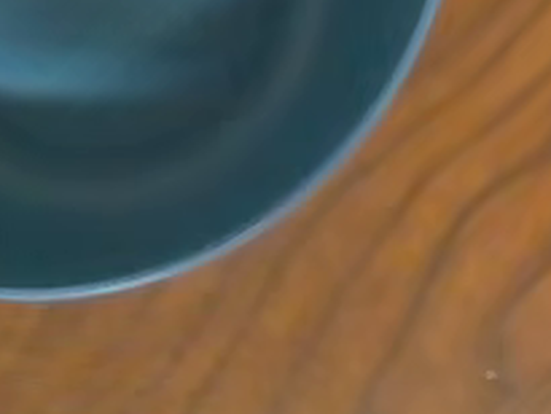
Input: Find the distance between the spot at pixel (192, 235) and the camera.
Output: 190 mm
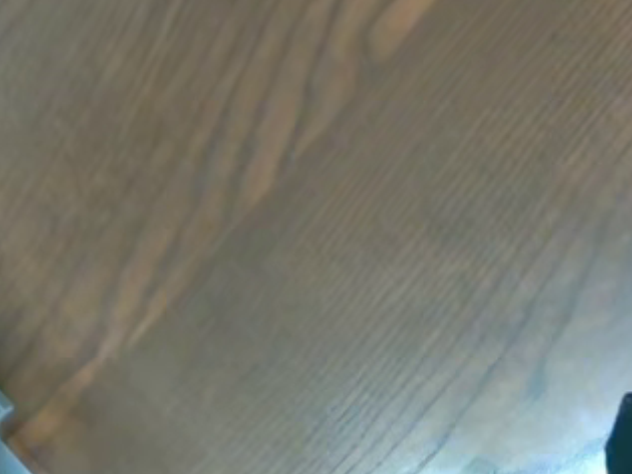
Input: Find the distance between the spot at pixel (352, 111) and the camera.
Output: 354 mm
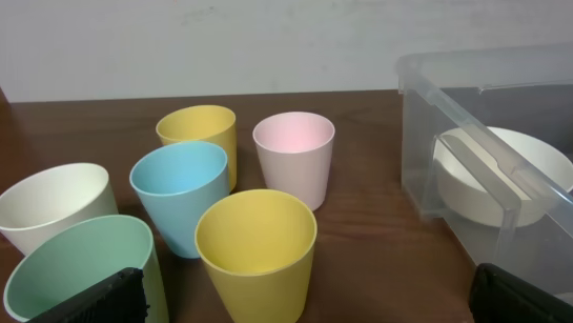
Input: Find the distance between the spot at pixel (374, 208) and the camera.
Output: 345 mm
